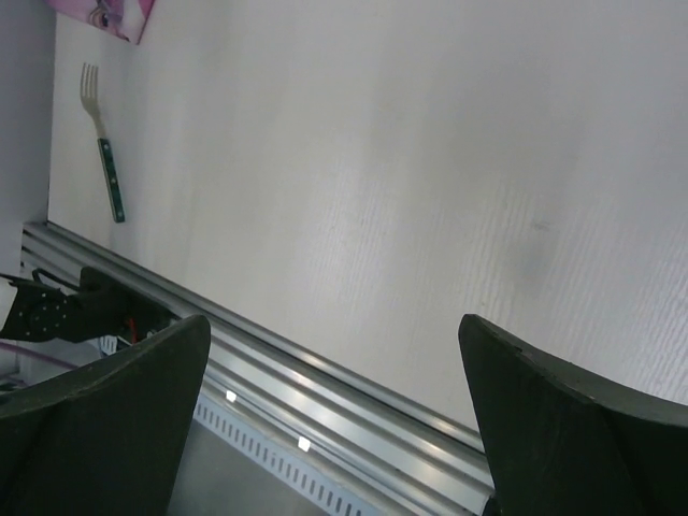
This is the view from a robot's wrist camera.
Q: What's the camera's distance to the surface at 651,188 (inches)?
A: Looks like 10.3 inches.
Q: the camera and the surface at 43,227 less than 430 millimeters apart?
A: No.
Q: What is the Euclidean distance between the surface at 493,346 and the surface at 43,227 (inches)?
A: roughly 32.0 inches
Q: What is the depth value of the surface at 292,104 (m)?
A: Roughly 0.401 meters from the viewpoint.
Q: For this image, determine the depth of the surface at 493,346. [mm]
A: Looks like 117 millimeters.
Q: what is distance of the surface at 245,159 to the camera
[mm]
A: About 439 millimeters from the camera.
